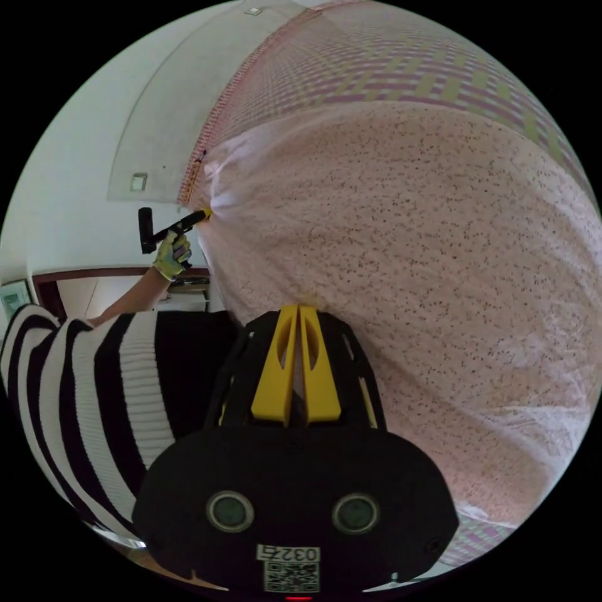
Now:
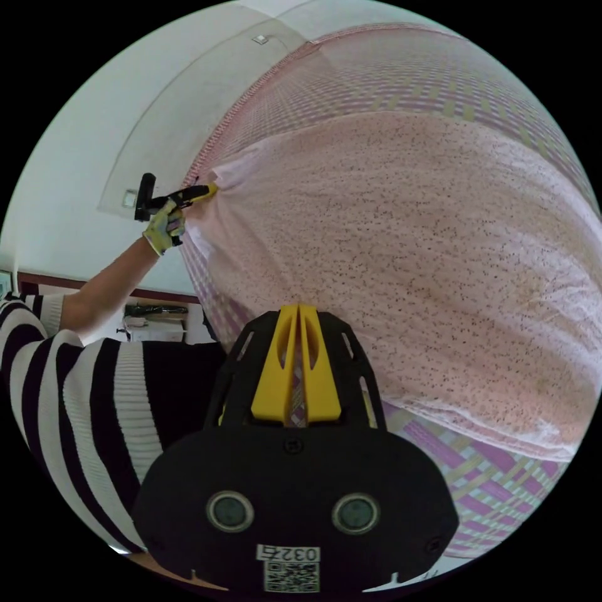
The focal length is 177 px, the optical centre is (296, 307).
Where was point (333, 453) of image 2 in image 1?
on the gripper
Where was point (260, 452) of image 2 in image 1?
on the gripper
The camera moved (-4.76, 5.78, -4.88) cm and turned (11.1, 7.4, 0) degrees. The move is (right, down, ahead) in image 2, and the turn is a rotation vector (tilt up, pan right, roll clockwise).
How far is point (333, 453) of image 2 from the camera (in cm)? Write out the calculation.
Same point in image 1: it moves with the camera, so can't triangulate
Depth by eye ≈ 4.1 cm
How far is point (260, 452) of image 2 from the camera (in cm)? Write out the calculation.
Same point in image 1: it moves with the camera, so can't triangulate
Depth by eye ≈ 4.1 cm
